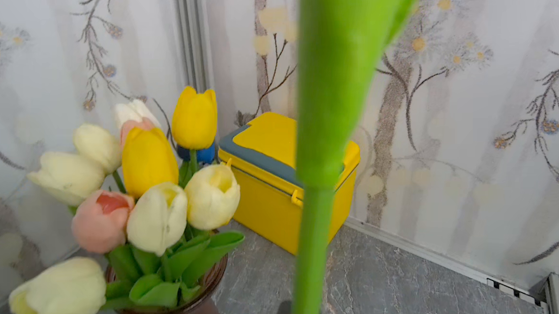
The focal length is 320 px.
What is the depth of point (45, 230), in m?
0.524
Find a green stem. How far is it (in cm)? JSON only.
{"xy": [302, 311], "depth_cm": 6.2}
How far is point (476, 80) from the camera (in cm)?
47.8
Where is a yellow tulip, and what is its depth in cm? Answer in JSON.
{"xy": [196, 106], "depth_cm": 23.1}
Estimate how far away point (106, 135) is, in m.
0.262
